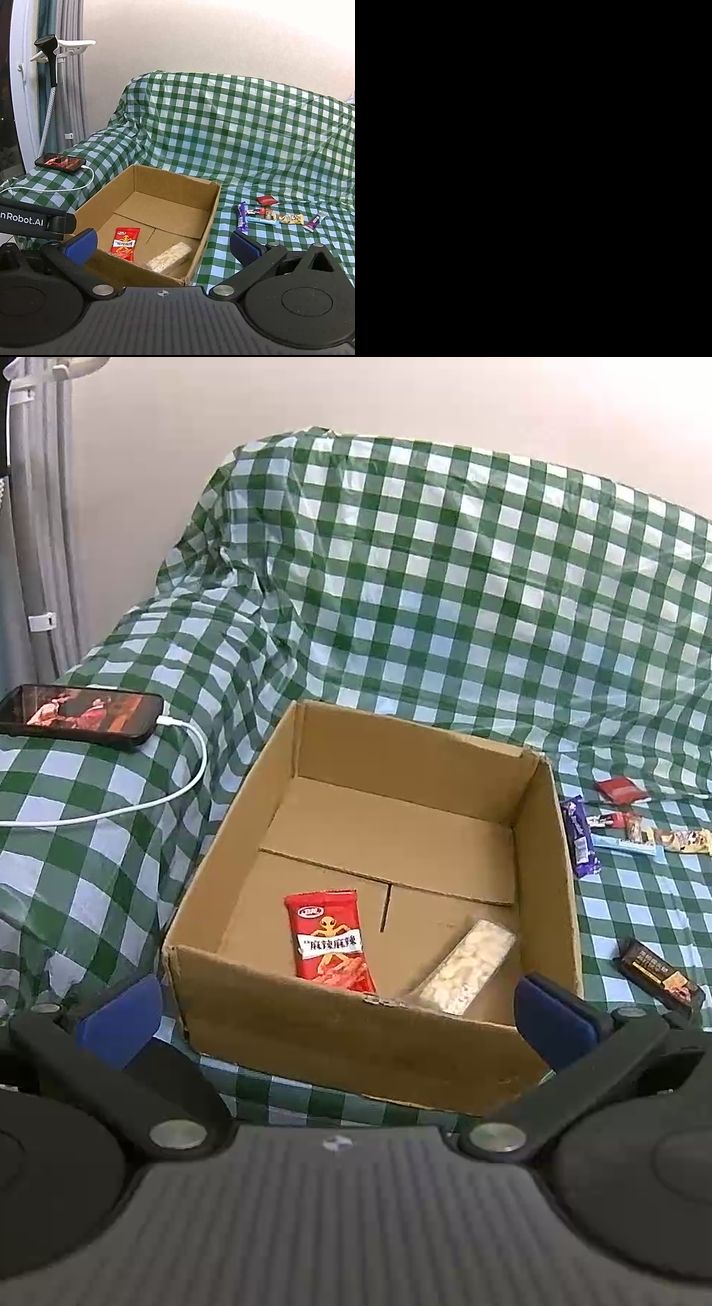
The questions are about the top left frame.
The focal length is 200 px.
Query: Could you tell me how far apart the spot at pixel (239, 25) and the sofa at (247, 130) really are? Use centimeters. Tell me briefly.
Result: My estimate is 52.2 centimeters.
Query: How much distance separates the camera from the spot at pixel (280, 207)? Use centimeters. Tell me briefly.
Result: 68.4 centimeters.
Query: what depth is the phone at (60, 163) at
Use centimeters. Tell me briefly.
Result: About 52.1 centimeters from the camera.
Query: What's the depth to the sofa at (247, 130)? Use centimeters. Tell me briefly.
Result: The depth is 79.8 centimeters.
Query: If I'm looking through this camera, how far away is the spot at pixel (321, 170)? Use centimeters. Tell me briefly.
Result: Approximately 74.3 centimeters.
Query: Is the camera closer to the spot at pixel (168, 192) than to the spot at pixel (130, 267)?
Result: No.
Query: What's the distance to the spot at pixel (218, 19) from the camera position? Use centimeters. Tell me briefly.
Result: Estimated at 73.9 centimeters.
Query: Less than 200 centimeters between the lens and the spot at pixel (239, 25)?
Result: Yes.
